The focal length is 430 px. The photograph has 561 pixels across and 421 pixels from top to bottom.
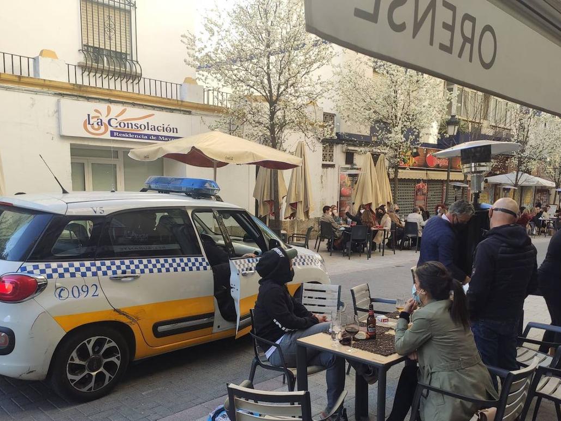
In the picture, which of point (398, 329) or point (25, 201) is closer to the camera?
point (398, 329)

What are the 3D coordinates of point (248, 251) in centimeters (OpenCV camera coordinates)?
(-43, 55, 573)

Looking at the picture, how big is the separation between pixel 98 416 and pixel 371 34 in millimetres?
3894

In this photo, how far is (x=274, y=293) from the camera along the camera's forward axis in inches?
152

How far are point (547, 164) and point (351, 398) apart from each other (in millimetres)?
27776

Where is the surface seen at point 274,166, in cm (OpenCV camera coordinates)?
(-14, -103, 1000)

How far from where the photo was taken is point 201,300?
4.72 m

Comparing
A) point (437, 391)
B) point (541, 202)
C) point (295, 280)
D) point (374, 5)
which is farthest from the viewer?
point (541, 202)

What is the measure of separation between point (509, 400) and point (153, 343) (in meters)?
3.24

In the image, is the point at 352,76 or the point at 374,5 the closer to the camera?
the point at 374,5

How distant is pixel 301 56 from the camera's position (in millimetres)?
11916

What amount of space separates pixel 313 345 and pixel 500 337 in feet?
5.24

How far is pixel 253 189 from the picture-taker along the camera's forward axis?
555 inches

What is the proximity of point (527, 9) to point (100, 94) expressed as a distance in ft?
34.9

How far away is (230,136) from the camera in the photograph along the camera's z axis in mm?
8591

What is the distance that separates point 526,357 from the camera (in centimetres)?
414

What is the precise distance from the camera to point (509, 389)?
270cm

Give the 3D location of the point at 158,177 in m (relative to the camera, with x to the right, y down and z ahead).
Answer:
(-1.70, -0.46, 6.06)

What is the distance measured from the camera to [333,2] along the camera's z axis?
3.61 feet

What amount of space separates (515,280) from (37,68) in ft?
34.5

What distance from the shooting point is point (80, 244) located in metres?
4.09

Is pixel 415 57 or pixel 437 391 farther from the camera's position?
pixel 437 391

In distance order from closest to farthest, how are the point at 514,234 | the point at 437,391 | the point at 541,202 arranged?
the point at 437,391 → the point at 514,234 → the point at 541,202
